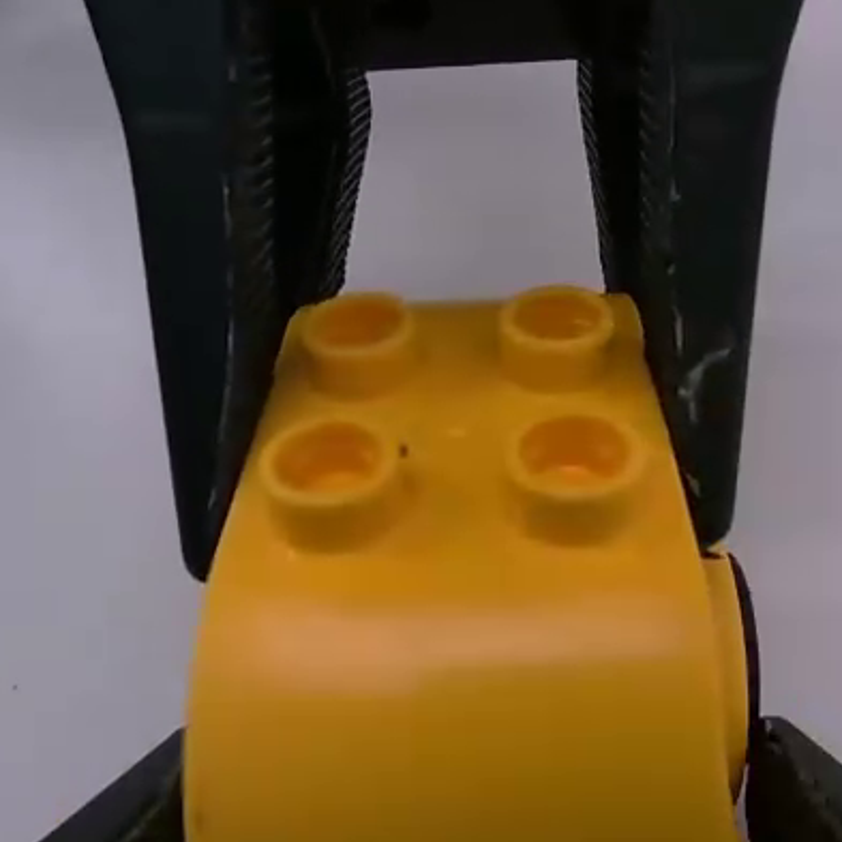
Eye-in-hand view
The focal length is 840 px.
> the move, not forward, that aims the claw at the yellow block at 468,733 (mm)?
1 to the left, 34 up
